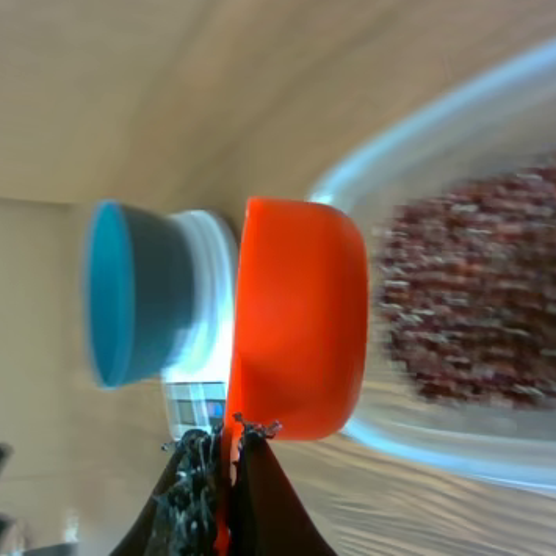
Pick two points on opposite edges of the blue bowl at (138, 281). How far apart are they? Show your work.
Physical size ≈ 13.7 cm
Edge pixels: (139, 210), (139, 379)
Size in the image = 379 - 210 = 169 px
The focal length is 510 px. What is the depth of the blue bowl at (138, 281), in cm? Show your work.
Depth = focal length · physical size / size in the image = 510 · 13.7 / 169 = 41.3 cm
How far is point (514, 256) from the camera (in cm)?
18.7
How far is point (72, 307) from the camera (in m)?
1.160
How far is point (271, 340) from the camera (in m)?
0.113
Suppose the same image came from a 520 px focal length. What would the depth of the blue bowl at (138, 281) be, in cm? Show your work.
Depth = focal length · physical size / size in the image = 520 · 13.7 / 169 = 42.2 cm
